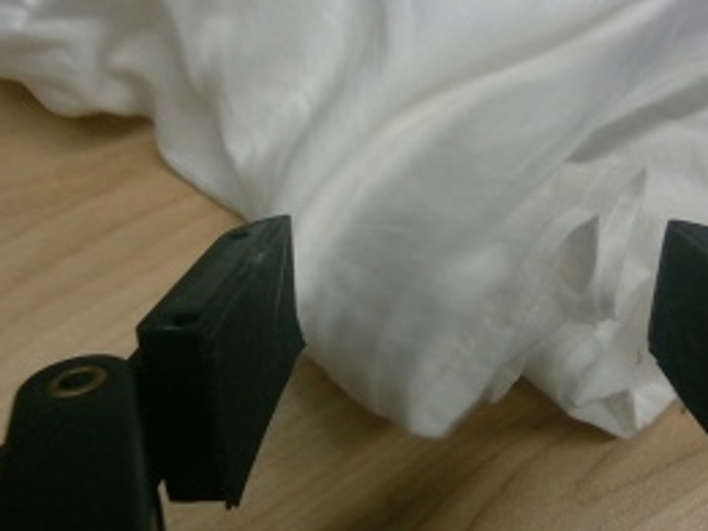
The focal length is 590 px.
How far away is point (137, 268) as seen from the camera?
0.532 ft

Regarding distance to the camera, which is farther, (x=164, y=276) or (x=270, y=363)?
(x=164, y=276)

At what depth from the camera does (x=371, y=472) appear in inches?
5.30

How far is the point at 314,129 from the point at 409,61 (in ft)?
0.111

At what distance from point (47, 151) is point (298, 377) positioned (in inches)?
4.12

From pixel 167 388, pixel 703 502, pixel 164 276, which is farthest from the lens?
pixel 164 276

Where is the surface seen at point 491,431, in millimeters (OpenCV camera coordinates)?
(33, 39, 138)

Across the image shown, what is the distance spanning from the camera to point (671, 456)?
5.17 inches

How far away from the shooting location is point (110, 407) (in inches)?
2.65

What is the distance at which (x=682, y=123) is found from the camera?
187 millimetres

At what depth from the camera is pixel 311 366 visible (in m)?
0.142

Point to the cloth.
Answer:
(458,121)

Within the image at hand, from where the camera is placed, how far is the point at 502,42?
163 millimetres

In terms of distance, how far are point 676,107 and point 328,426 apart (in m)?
0.152

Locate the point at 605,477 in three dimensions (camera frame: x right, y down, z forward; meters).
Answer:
(0.058, 0.049, 0.131)

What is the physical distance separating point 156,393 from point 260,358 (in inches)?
0.61

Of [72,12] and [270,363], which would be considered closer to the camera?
[270,363]

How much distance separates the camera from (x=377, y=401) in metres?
0.115
